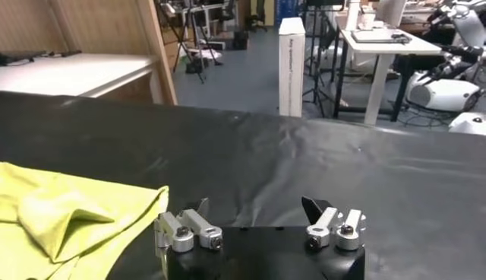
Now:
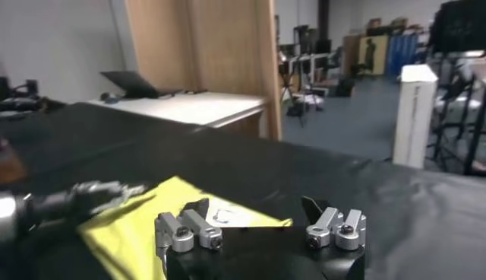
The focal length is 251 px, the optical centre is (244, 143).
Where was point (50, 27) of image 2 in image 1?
out of view
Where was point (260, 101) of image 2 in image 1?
[147, 61]
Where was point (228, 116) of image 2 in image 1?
[110, 81]
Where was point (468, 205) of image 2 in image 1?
[317, 142]
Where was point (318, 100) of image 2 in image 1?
[216, 55]
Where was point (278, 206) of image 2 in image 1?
[160, 174]
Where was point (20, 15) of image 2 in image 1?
out of view
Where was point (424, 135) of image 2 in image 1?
[299, 83]
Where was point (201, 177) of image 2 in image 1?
[75, 158]
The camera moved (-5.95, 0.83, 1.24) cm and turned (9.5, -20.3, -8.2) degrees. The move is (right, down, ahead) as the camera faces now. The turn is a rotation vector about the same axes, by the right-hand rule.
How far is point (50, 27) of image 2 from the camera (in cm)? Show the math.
Match in image 1: out of view, so can't triangulate
Depth by eye ~ 242.8 cm
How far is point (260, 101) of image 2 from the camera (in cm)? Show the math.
Match in image 1: (147, 61)
Lens distortion: small
Corrected for the turn = (147, 61) rotated by (-9.5, 20.3, 8.2) degrees = (251, 103)
Parallax in x = 251 - 260 = -9 px, too small to triangulate
Depth by eye ~ 136.6 cm
